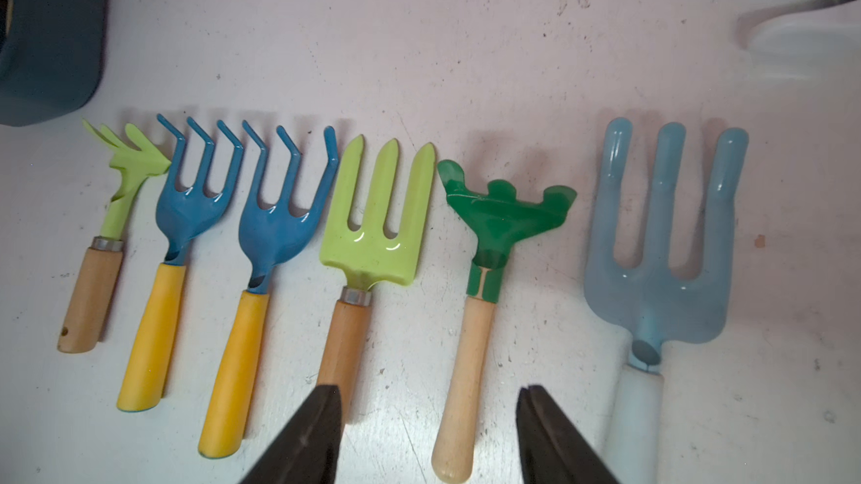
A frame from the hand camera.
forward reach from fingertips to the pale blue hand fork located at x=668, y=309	6.8 cm.
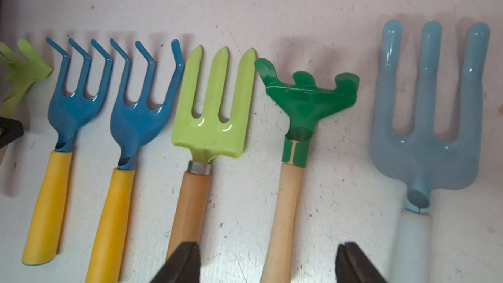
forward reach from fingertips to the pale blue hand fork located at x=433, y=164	7.4 cm.
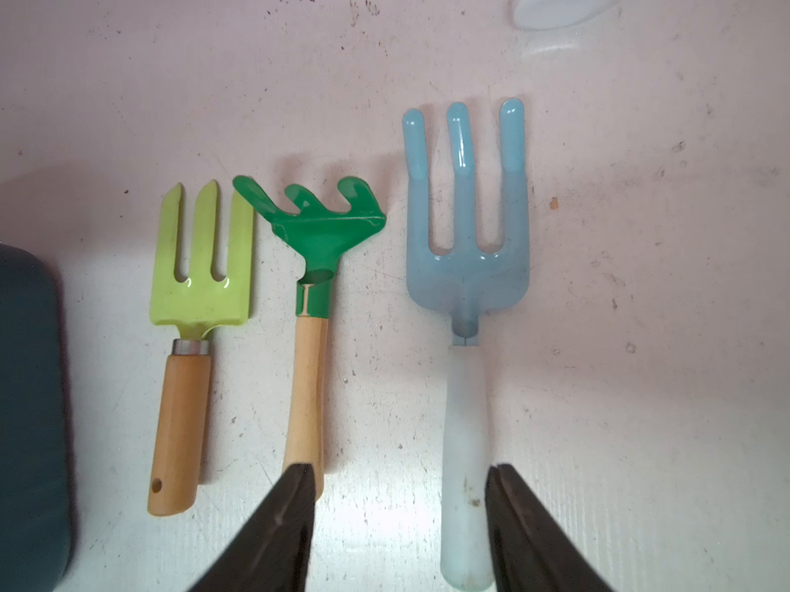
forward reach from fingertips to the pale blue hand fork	9.4 cm.
